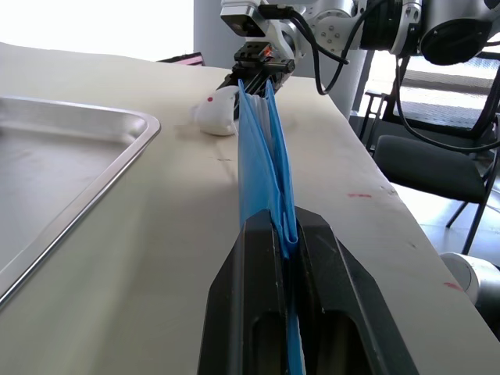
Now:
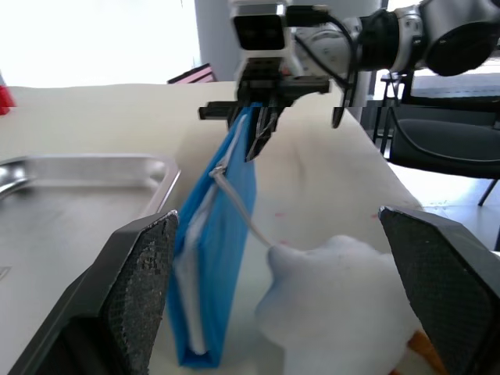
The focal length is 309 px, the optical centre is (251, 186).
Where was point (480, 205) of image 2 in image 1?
[447, 227]
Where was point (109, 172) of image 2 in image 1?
[87, 122]
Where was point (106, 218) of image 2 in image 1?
[77, 165]
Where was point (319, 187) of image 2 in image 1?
[301, 165]
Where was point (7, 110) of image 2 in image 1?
out of view
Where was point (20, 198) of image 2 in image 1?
out of view
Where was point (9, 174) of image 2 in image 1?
out of view
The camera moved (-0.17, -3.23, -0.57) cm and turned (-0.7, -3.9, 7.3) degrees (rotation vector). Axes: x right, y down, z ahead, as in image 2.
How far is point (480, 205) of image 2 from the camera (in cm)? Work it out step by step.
Match in image 1: (447, 227)
Lens distortion: small
Without the rotation = (447, 227) rotated by (0.7, 3.9, -7.3) degrees = (481, 197)
Parallax in y = 197 - 205 = -8 px, too small to triangulate
Estimated depth ≈ 123.7 cm
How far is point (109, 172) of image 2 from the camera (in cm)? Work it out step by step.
Match in image 1: (87, 122)
Lens distortion: small
Without the rotation = (87, 122) rotated by (0.7, 3.9, -7.3) degrees = (106, 140)
Parallax in y = 140 - 172 = -32 px
Pixels from centre = 140 - 186 = -46 px
Depth = (focal length · move down - pixels from centre · move ahead) / parallax = (309 · (-3.23) - (-46) · (-0.57)) / (-32) = (-998.07 - 26.22) / (-32) = -1024.29 / (-32) = 32.0 cm
